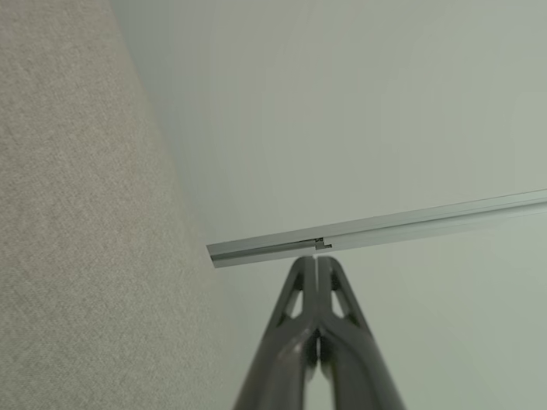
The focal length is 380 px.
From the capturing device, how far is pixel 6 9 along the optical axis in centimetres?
21.5

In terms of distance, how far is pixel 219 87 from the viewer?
2.149 ft

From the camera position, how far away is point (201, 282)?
38.1 cm

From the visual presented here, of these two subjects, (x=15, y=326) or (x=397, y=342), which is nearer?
(x=15, y=326)

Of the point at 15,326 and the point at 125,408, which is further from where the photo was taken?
the point at 125,408

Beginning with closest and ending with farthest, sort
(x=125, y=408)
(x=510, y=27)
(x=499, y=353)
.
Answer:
(x=125, y=408) < (x=510, y=27) < (x=499, y=353)

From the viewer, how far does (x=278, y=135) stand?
0.670 meters

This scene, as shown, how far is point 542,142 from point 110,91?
2.103ft

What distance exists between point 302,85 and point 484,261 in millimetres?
478

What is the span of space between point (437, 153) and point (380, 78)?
0.158 metres

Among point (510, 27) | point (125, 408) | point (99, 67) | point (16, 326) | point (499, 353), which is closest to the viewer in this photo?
point (16, 326)

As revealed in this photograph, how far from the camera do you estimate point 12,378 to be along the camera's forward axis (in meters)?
0.165

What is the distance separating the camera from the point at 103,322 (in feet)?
0.744

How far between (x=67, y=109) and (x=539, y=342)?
3.117 ft

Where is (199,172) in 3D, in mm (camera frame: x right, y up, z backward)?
(-130, 56, -715)

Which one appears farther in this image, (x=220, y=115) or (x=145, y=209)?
(x=220, y=115)

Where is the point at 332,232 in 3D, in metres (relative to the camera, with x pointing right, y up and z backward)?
(0.114, -0.055, -0.723)

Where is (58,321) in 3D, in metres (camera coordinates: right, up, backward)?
(-0.106, -0.058, -0.196)

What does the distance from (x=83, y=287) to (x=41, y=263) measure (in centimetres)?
3.0

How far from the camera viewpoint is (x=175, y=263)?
335 millimetres

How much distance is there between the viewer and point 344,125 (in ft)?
2.118

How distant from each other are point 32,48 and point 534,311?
2.953 feet

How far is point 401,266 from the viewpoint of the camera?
2.377ft
